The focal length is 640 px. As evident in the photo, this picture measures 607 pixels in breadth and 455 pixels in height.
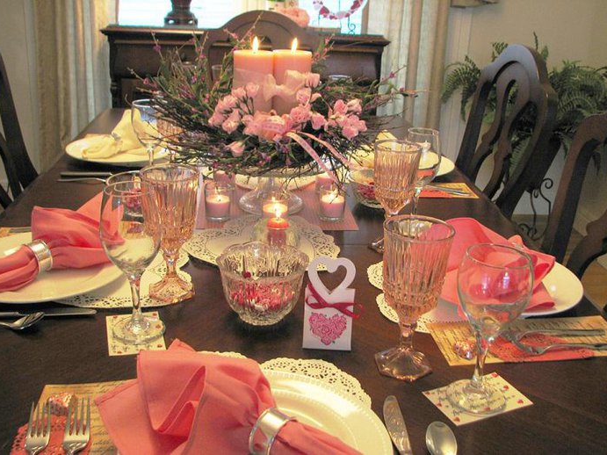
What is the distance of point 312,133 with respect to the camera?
3.93ft

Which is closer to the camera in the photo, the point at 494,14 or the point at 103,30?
the point at 103,30

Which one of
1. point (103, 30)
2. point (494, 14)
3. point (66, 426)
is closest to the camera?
point (66, 426)

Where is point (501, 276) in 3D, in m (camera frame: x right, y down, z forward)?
(0.23, 0.06, 0.74)

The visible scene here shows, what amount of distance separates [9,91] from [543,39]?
2.81m

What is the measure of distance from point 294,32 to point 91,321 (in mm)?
1762

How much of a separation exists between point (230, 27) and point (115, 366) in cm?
181

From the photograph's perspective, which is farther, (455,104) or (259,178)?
(455,104)

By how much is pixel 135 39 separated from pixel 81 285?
7.41 ft

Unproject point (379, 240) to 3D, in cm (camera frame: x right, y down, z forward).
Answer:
(15, 2, 125)

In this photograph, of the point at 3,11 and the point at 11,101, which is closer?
the point at 11,101

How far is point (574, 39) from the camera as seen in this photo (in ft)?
11.6

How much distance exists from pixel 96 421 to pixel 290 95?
71 cm

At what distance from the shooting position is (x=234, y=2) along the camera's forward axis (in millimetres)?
3304

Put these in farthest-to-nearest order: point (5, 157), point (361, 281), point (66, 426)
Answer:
1. point (5, 157)
2. point (361, 281)
3. point (66, 426)

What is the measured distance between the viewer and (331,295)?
0.87m

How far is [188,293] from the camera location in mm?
1007

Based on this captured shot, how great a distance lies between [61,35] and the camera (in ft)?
10.6

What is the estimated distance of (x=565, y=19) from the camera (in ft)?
11.6

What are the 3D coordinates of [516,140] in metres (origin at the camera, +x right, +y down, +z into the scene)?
(1.11, -0.45, 3.31)

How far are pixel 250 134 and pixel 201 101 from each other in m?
0.13

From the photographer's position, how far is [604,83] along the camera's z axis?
3249mm

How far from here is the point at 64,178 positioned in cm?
158
